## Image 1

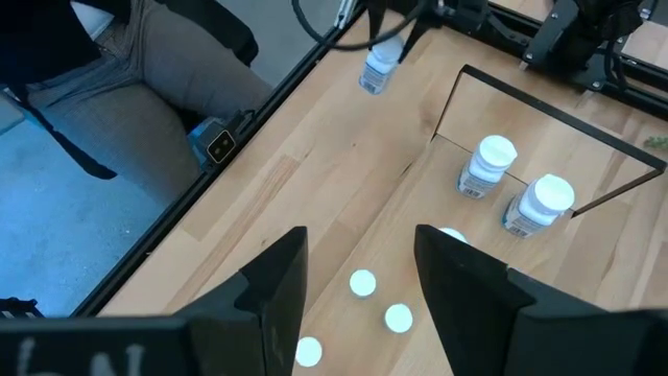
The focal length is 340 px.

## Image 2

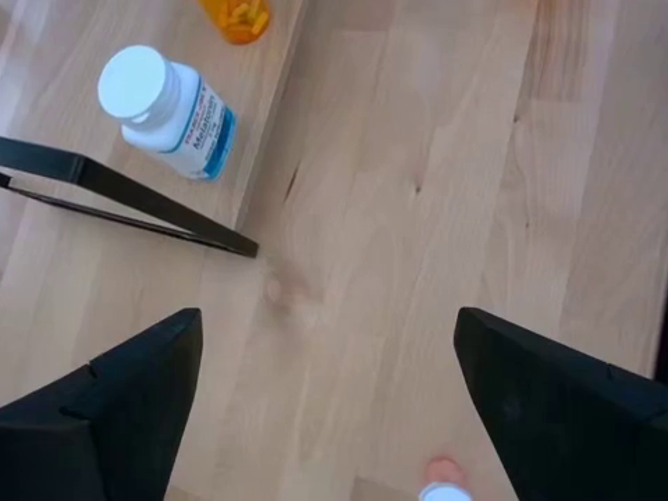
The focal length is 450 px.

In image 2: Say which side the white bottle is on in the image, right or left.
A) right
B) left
B)
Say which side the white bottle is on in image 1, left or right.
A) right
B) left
A)
